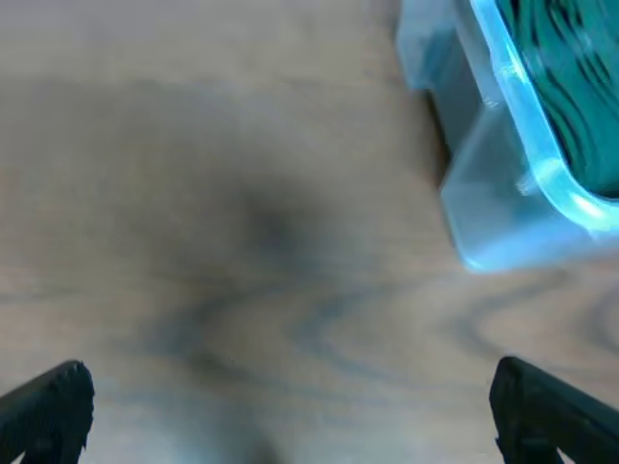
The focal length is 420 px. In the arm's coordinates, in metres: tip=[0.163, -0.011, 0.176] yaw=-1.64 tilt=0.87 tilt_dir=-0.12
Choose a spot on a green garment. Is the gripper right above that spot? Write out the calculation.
Green garment: at (602, 89)
Where the gripper would land: (262, 402)
Error right in the image: about 0.178 m
Error up in the image: about 0.155 m
Image right, in the arm's axes = (cos(yaw), sin(yaw)) = (cos(-1.64), sin(-1.64)) = (-0.069, -0.998)
Image up, in the arm's axes = (-sin(yaw), cos(yaw)) = (0.998, -0.069)
Move = error right * image right + error up * image up = 0.178 * (-0.069, -0.998) + 0.155 * (0.998, -0.069) = (0.142, -0.188) m
Goal = tip + move = (0.163, -0.011) + (0.142, -0.188) = (0.305, -0.199) m
Length of the move = sqrt(0.142^2 + (-0.188)^2) = 0.236 m
Lined up (within 0.02 m)? 0.236 >= 0.02, so no
